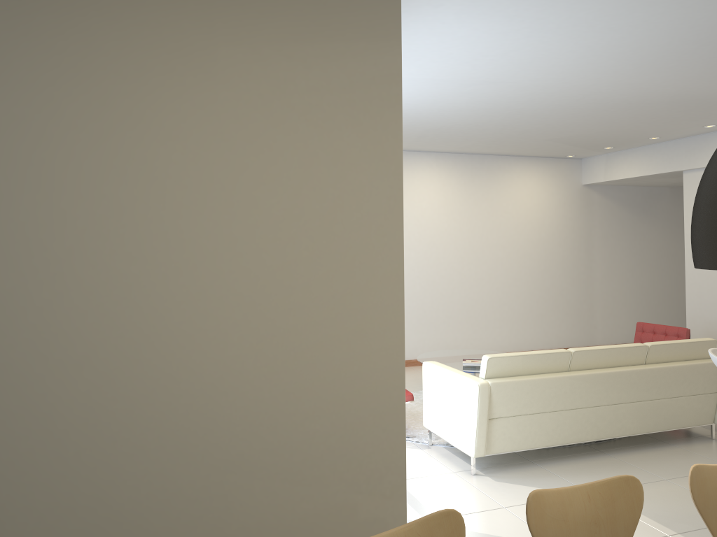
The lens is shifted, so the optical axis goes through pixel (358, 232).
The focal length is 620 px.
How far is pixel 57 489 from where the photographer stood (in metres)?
2.30

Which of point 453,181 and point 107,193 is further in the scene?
point 453,181

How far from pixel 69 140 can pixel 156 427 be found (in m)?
1.15

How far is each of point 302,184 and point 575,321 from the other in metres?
8.54

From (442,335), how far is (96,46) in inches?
300

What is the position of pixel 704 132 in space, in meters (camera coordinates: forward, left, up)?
(7.94, -4.43, 1.28)

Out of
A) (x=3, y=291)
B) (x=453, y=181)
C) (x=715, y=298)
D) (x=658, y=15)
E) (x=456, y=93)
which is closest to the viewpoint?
(x=3, y=291)

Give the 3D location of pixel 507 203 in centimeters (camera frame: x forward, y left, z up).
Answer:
(975, -235, 45)

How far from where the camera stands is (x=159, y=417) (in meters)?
2.42

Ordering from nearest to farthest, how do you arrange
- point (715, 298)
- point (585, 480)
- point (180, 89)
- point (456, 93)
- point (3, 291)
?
point (3, 291)
point (180, 89)
point (585, 480)
point (456, 93)
point (715, 298)

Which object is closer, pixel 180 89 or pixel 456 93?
pixel 180 89

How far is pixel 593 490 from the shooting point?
2.31 m

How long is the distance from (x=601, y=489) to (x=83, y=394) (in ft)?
6.47

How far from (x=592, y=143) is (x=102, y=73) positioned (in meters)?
7.69

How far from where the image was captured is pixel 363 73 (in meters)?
2.75

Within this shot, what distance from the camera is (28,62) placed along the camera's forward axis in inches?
90.6

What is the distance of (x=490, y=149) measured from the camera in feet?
30.3

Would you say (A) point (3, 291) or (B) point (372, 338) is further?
(B) point (372, 338)

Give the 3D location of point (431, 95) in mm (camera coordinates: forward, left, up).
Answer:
(5862, -692, 1293)

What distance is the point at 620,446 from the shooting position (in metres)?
5.42

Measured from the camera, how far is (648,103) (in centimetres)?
626

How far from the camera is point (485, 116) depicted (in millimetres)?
6832

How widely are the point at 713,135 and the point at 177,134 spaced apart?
24.9 feet
